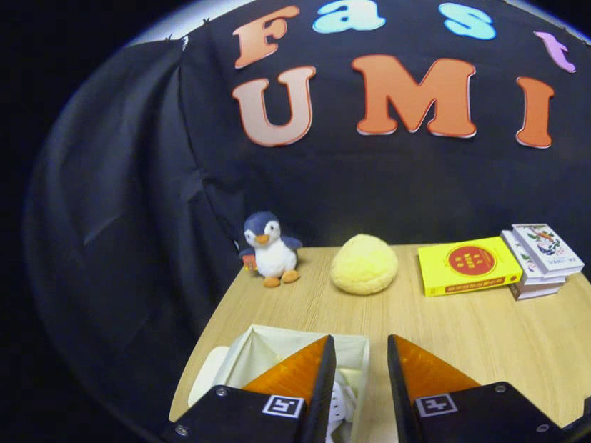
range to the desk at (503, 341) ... 10 inches
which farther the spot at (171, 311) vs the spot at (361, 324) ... The spot at (171, 311)
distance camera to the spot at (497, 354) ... 10 inches
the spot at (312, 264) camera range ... 26 inches
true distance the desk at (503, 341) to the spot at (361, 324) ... 12 inches
